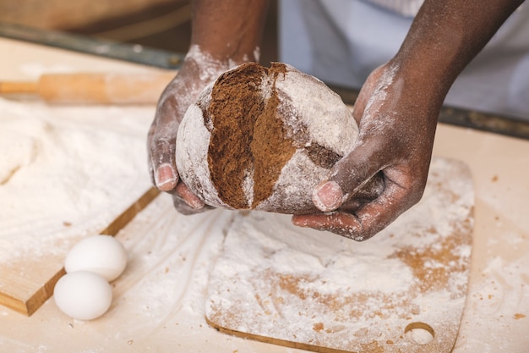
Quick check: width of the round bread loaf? 15.9 cm.
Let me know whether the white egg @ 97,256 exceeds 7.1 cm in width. No.
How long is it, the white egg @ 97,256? 5.7 cm.
